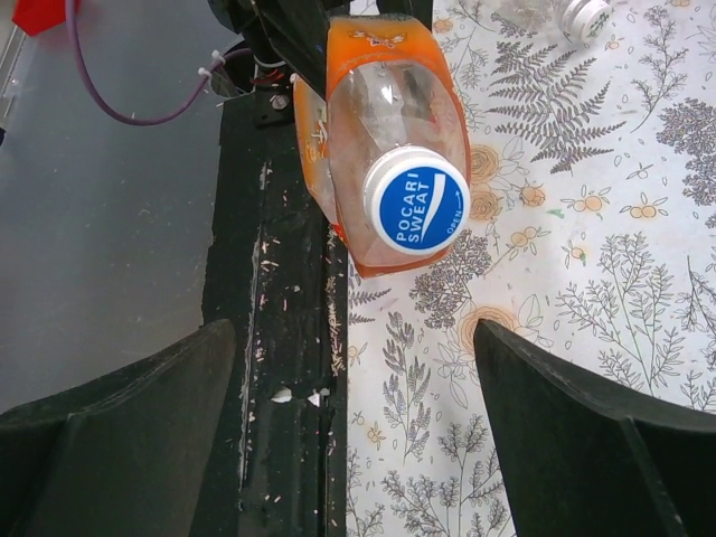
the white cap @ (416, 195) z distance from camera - 12.5 cm
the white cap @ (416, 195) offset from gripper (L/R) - 1.8 cm right
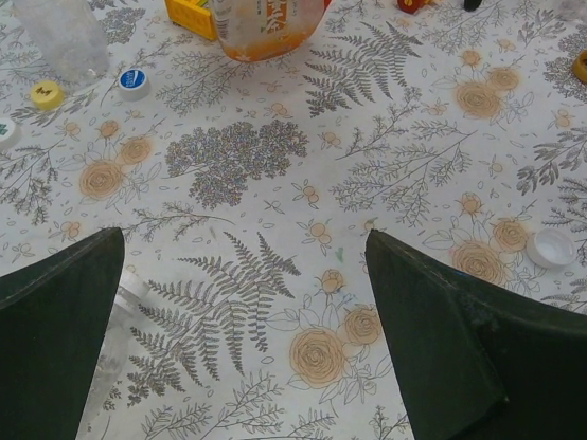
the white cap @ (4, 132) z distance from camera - 39.2 cm
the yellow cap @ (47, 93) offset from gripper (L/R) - 20.3 cm left
